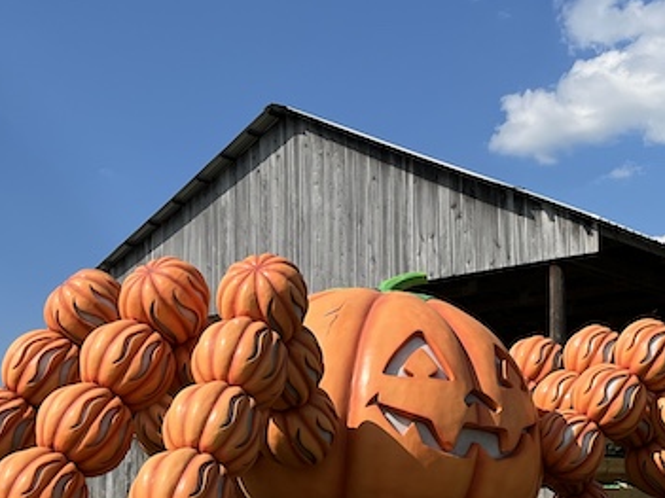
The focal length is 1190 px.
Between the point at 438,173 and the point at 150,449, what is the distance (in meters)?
10.7

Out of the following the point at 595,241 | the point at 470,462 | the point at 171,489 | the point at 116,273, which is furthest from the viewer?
the point at 116,273

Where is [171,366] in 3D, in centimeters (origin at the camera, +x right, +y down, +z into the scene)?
(-83, 62, 634)

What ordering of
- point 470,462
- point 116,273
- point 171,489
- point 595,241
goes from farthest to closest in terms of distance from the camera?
point 116,273 > point 595,241 > point 470,462 > point 171,489

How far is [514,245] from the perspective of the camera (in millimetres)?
16679

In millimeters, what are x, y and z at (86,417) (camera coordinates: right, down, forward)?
(-1207, 834, 6019)

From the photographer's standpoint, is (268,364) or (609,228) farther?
(609,228)

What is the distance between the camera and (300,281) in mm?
6095

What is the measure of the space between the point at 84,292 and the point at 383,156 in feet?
39.4

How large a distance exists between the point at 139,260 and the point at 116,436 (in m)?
16.1

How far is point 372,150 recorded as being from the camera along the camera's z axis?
1866 centimetres

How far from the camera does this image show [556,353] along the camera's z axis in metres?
8.59

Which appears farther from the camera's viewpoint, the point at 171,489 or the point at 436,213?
the point at 436,213

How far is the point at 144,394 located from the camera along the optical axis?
622 centimetres

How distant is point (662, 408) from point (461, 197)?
9871 mm

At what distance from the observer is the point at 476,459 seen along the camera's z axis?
6638 mm

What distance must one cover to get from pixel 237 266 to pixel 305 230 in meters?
13.2

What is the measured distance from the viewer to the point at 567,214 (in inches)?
631

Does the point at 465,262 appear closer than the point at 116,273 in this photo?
Yes

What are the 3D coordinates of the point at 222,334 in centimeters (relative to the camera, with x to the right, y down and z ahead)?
(-53, 42, 589)

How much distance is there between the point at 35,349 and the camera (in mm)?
6750

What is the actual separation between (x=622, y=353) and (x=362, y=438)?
7.58ft

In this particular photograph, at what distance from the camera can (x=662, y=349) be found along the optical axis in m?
7.82
